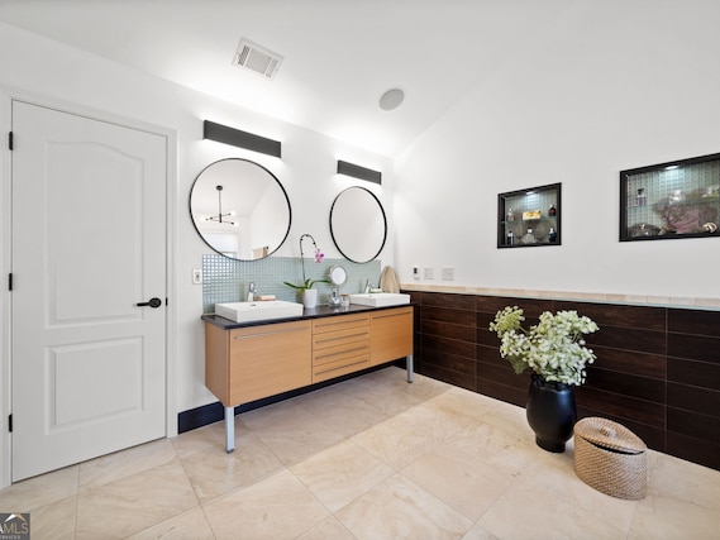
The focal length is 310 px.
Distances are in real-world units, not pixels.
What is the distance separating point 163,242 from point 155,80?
1.10 meters

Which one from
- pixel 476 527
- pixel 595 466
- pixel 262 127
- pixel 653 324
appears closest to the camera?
pixel 476 527

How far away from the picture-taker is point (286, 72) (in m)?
2.32

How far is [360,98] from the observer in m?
2.74

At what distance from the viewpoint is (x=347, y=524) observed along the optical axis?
1.44 metres

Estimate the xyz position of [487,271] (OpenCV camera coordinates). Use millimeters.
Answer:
(1172, 11, 2884)

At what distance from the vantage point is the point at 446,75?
2722 millimetres

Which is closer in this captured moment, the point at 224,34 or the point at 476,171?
the point at 224,34

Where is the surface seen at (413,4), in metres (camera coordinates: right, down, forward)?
(0.36, -1.79, 2.11)

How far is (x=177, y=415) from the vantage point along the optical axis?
2.18m

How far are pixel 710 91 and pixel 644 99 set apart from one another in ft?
0.97

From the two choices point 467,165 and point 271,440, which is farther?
point 467,165

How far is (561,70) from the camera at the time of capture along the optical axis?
244 centimetres

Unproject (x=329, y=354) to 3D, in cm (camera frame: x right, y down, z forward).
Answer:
(-24, 67, 246)

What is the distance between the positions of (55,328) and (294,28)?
2368mm

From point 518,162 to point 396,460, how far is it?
98.8 inches

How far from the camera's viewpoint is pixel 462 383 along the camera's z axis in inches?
119

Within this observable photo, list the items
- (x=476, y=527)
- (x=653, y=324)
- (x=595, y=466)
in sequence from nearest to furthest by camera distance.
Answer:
(x=476, y=527)
(x=595, y=466)
(x=653, y=324)

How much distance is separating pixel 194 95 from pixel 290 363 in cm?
207

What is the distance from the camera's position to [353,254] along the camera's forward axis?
131 inches

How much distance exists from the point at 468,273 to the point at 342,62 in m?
2.11

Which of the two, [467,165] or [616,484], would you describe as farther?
[467,165]

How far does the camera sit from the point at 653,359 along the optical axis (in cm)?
205
